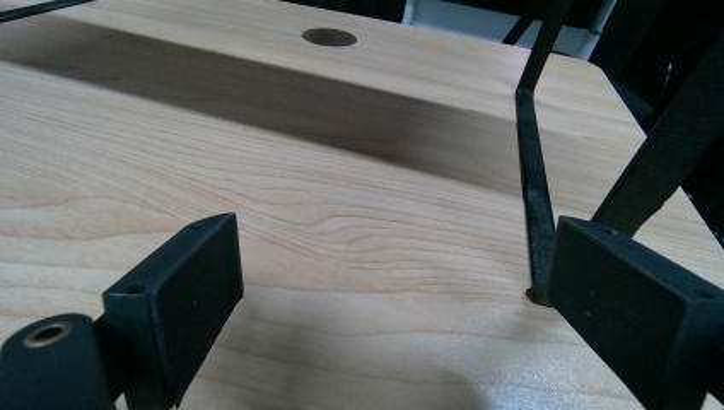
Looking at this photo, what's the depth of the spot at pixel (557, 265)?

9.3 centimetres.

Need the farther of the spot at pixel (618, 260) and the spot at pixel (38, 181) from the camera.

The spot at pixel (38, 181).

please estimate depth for the spot at pixel (596, 323)

8.0 centimetres.

Please report the distance between the lens and the spot at pixel (595, 127).

25.9 centimetres.

Say the depth of the spot at pixel (448, 122).

24.4 centimetres.

Depth of the spot at pixel (29, 142) from the viewer?

19.1 centimetres.

